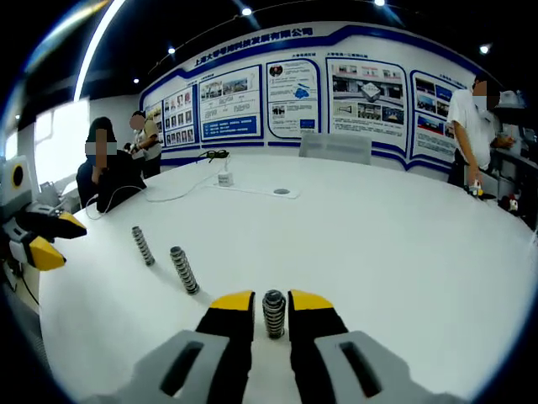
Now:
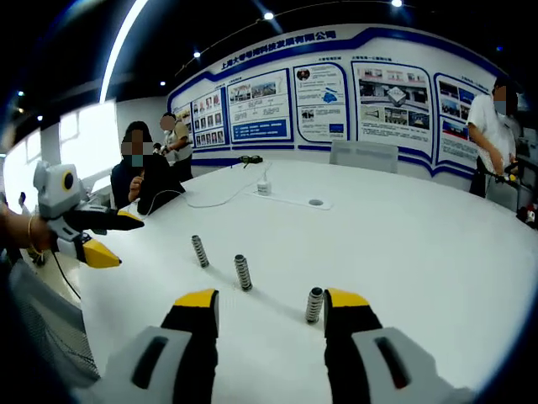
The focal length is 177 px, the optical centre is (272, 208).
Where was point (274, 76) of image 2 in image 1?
[246, 72]
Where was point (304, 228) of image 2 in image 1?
[266, 219]
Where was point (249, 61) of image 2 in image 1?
[222, 58]
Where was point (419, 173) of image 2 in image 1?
[392, 167]
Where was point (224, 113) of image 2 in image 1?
[195, 110]
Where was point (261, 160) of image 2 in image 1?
[227, 154]
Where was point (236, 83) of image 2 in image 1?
[208, 80]
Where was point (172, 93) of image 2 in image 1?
[145, 90]
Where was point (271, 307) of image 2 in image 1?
hidden
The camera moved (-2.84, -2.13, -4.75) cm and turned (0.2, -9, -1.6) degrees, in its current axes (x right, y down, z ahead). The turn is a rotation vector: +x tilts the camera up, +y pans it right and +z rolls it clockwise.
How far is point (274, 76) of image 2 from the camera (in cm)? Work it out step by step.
Same point in image 1: (246, 72)
Lens distortion: too large to triangulate
Depth ≈ 195.7 cm
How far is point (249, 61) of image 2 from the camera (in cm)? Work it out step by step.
Same point in image 1: (222, 58)
Lens distortion: too large to triangulate
Depth ≈ 202.9 cm
